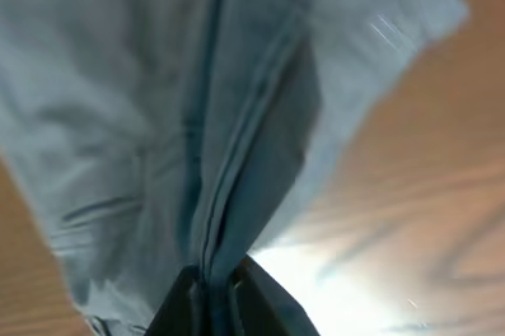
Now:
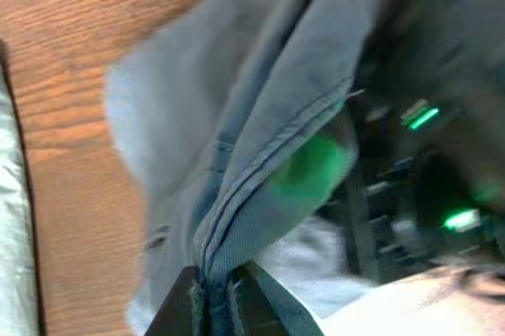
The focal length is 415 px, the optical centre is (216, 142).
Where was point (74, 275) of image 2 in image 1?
out of view
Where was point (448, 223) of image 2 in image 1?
moved
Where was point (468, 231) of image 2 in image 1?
moved
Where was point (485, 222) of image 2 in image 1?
moved
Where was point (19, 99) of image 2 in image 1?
out of view
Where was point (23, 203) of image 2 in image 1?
out of view
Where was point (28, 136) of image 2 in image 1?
out of view
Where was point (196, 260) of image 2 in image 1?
on the gripper
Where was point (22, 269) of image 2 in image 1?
out of view
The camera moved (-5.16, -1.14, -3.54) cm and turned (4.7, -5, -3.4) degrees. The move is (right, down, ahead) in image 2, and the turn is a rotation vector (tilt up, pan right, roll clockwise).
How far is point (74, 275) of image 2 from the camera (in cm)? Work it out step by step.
Match in image 1: out of view, so can't triangulate
Depth by eye ≈ 35.6 cm
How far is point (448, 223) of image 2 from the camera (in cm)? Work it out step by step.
Match in image 1: it moved, so can't triangulate
Depth by eye ≈ 18.9 cm
